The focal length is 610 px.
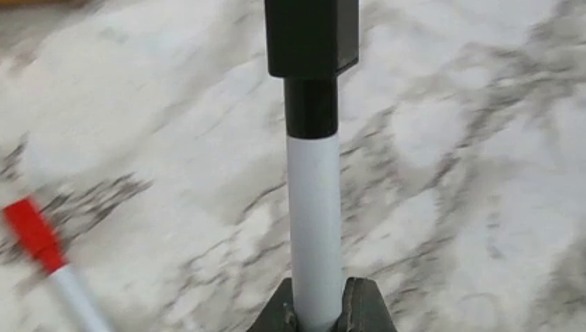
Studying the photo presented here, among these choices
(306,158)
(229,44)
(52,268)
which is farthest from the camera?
(229,44)

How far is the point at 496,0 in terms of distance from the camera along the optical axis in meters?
0.448

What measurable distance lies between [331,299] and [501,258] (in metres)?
0.269

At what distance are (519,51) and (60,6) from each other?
11.80 inches

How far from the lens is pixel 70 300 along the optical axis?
0.260 metres

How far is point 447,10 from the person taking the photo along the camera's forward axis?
42.5 cm

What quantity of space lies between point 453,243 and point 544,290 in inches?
2.66

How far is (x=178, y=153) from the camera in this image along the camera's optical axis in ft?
1.027

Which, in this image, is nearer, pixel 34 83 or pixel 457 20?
pixel 34 83

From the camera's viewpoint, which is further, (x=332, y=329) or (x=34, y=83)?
(x=34, y=83)

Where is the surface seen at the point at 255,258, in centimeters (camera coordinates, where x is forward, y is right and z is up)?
(30.2, -1.8, -4.6)

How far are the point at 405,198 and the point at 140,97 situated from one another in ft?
0.502

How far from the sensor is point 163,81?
328mm

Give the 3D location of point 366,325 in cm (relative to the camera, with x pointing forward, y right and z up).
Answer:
(10.5, 1.3, -2.8)

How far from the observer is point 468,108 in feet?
1.289

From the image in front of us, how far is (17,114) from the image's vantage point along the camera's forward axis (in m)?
0.295

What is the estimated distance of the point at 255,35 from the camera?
14.17 inches

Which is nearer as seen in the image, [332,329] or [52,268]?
[332,329]

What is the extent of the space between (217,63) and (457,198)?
159mm

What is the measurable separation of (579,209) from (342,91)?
180 mm

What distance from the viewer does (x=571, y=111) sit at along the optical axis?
1.398 feet

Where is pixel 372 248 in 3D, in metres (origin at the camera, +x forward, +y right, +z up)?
(0.325, 0.043, -0.045)

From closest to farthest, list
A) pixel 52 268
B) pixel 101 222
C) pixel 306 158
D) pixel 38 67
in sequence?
pixel 306 158 → pixel 52 268 → pixel 101 222 → pixel 38 67
